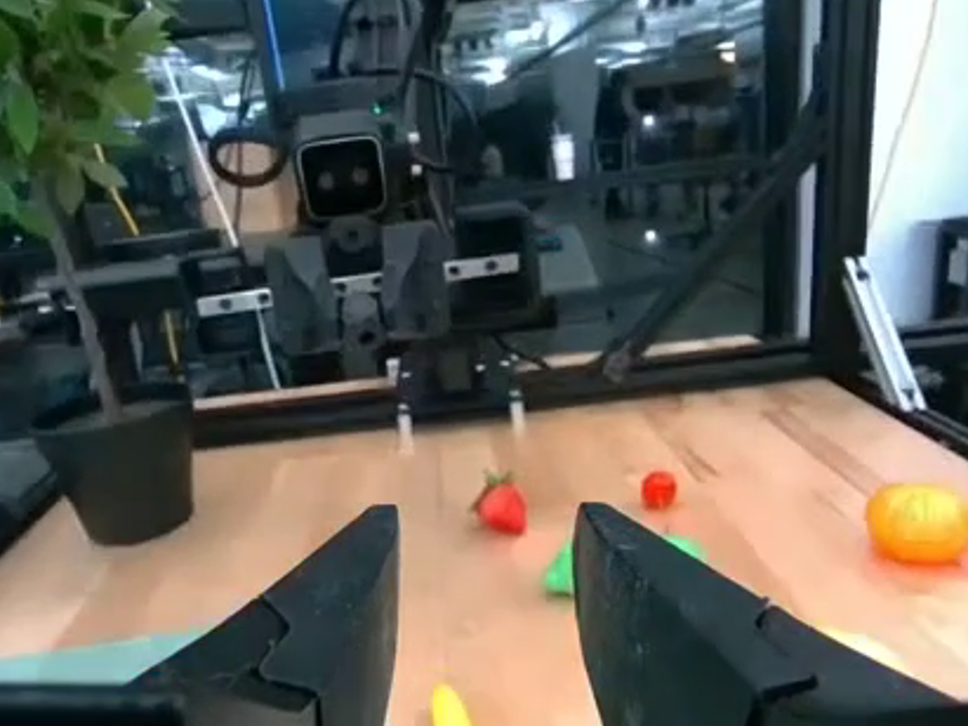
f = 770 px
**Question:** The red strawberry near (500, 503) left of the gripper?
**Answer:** no

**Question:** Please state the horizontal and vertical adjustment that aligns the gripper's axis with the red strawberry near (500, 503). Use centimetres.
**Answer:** right by 4.2cm, down by 18.3cm

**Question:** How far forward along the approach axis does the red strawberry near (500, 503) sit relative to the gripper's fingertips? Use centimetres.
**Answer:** 36.9cm

